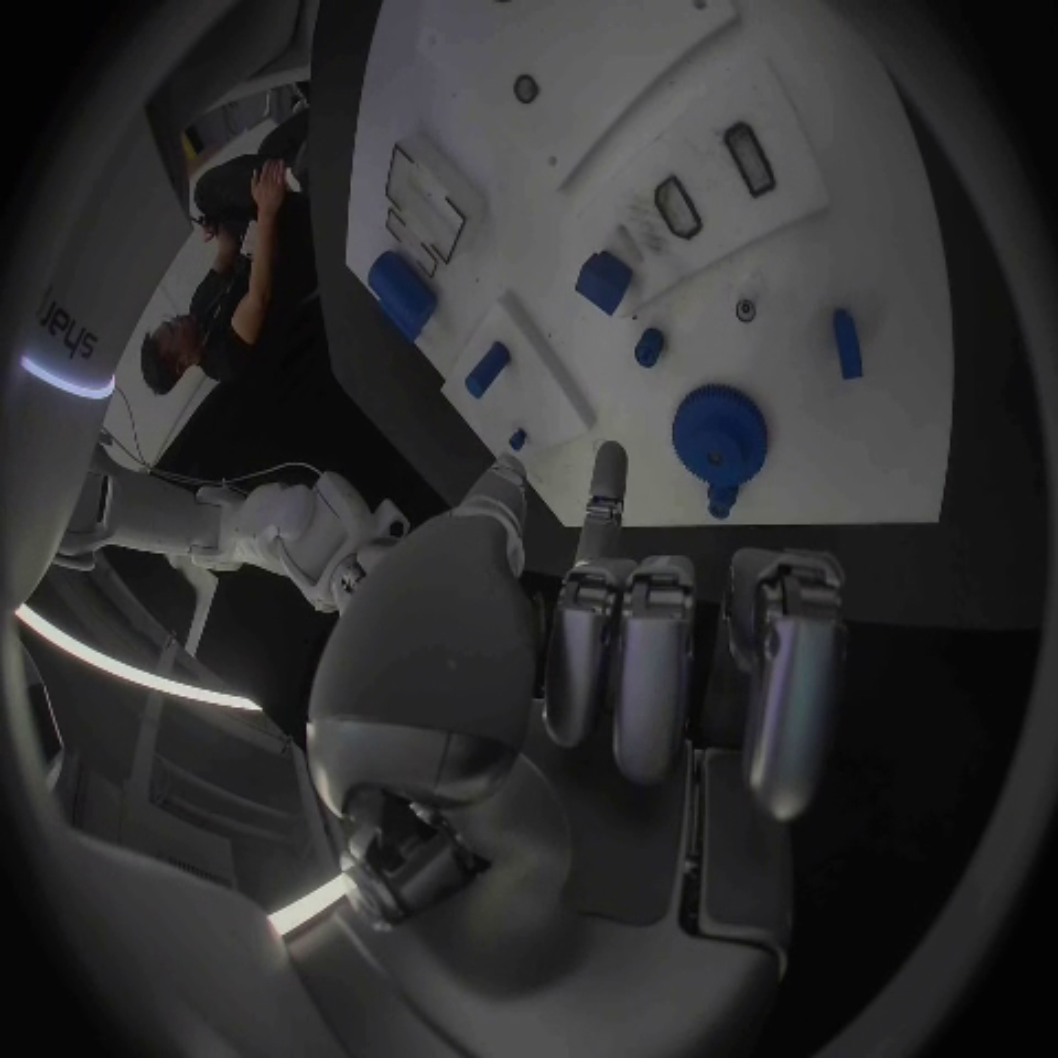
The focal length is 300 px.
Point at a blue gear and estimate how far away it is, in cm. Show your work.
Location: (717, 430)
Edges: (694, 390), (747, 482)
Size in the image = sqrt((747 - 694)^2 + (482 - 390)^2) = 106 px
True size: about 5.9 cm
Depth = focal length * true size / size in the image = 300 * 5.9 / 106 = 16.7 cm
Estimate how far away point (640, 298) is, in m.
0.14
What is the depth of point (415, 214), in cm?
15.5
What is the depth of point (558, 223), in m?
0.14
